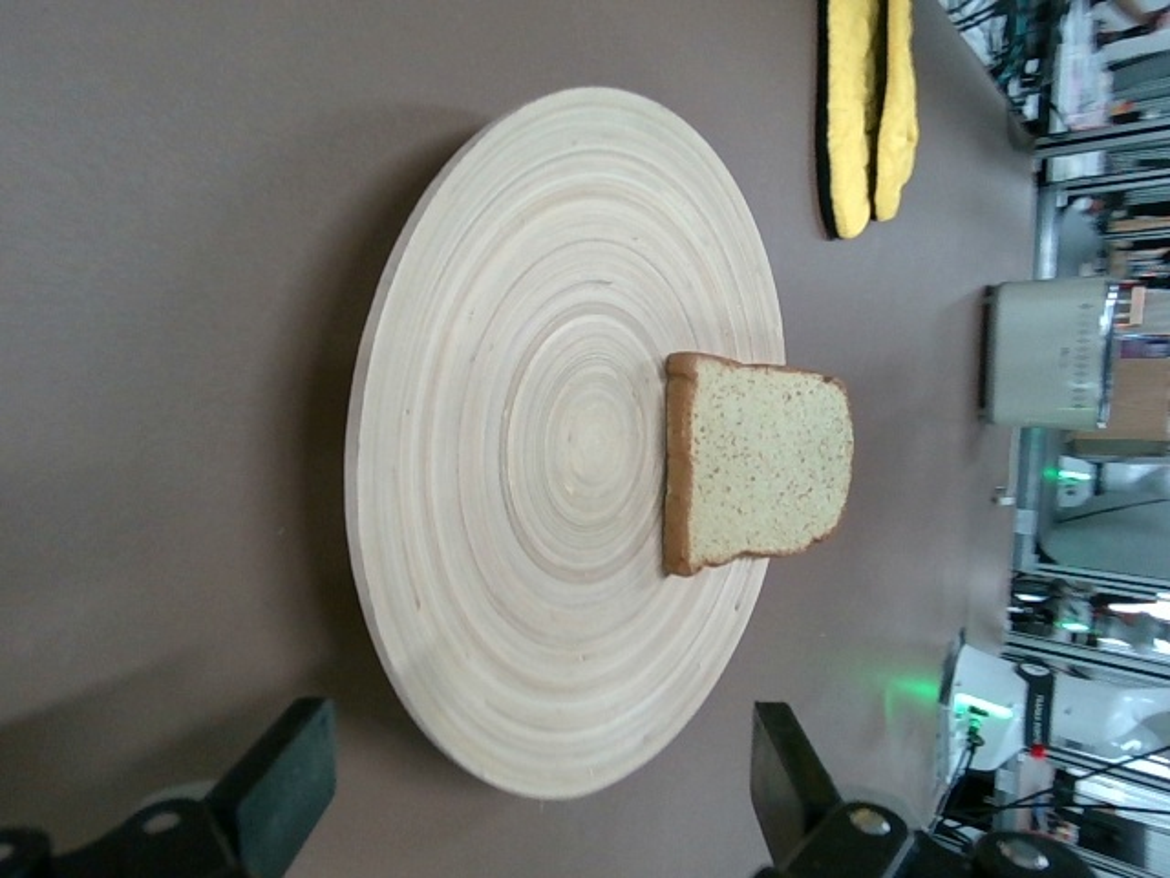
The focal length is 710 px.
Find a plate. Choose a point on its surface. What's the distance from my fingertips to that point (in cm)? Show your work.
Where the fingertips would meet: pixel (546, 715), depth ≈ 16.4 cm
Plate: pixel (531, 458), depth ≈ 29.8 cm
Ahead = object depth - fingertip depth = 29.8 - 16.4 = 13.4 cm
Right of the fingertips ≈ -1.5 cm
Down from the fingertips ≈ -5.8 cm
Total distance = sqrt(ahead^2 + right^2 + down^2) = sqrt(13.4^2 + (-1.5)^2 + (-5.8)^2) = 14.7 cm
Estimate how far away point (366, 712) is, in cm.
25.3
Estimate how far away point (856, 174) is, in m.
0.579
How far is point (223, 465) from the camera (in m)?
0.205
